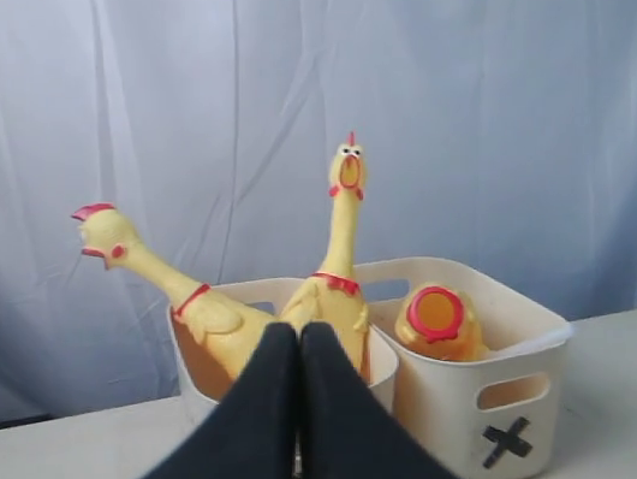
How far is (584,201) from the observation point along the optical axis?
1.013 meters

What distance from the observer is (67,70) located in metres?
0.701

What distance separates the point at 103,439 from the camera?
635 mm

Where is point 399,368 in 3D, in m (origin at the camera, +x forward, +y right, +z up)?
(0.539, 0.072, -0.114)

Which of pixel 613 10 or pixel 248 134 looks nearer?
pixel 248 134

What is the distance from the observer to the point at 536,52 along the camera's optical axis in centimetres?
89.7

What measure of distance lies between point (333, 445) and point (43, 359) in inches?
33.43

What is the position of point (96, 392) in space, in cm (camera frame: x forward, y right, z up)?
(85.1, -31.6, -21.8)

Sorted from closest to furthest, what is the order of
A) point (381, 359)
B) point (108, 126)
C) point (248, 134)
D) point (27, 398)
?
1. point (381, 359)
2. point (108, 126)
3. point (248, 134)
4. point (27, 398)

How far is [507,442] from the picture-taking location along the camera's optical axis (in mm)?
555

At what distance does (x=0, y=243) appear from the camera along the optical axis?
747 mm

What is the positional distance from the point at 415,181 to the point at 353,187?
33.9cm

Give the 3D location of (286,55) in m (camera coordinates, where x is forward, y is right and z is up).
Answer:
(0.781, -0.043, 0.246)

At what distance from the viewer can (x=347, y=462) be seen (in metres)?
0.072

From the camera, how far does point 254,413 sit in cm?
8.3

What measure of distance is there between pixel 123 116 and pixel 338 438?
730 millimetres

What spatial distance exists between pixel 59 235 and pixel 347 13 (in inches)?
18.98

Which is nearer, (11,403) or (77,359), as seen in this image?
(77,359)

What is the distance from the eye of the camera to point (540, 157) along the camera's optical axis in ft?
3.144

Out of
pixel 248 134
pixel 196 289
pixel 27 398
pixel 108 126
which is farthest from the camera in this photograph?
pixel 27 398

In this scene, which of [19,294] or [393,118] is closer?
[19,294]

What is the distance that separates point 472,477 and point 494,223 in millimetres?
503

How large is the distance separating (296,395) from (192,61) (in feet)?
2.339
